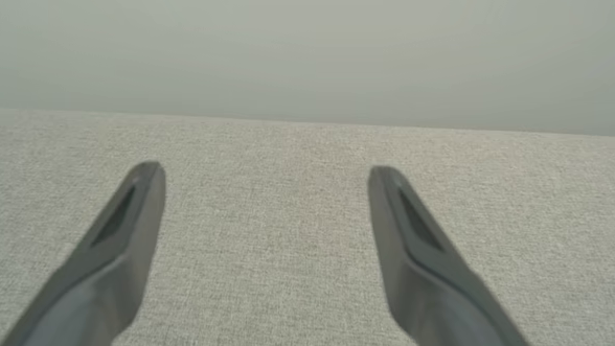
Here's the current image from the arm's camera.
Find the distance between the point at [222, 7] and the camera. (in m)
0.614 m

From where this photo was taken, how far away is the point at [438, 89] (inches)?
25.2 in

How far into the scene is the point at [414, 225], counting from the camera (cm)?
9.5 cm

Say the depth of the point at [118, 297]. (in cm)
8.2 cm

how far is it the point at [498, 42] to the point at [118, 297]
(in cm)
59.7 cm

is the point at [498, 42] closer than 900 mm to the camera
yes

